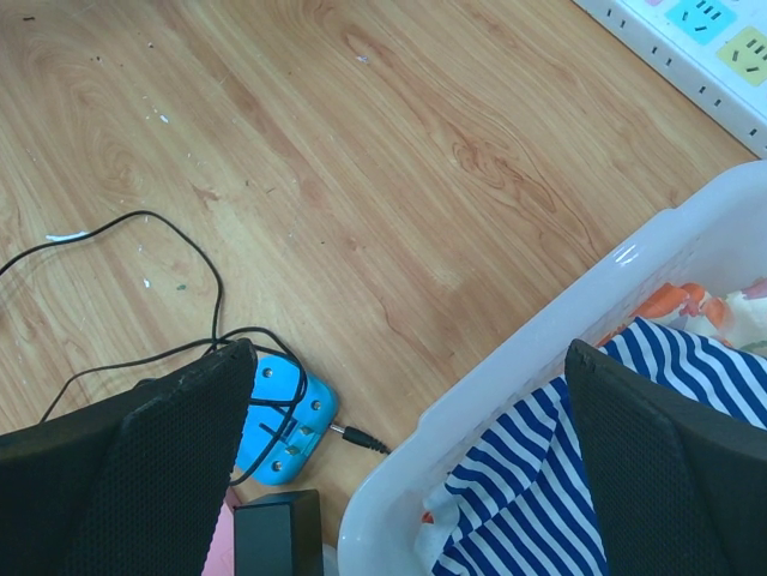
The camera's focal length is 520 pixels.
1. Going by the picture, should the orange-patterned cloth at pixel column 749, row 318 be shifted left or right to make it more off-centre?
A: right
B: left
A: right
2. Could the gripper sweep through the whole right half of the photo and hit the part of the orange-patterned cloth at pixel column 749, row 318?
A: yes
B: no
A: yes
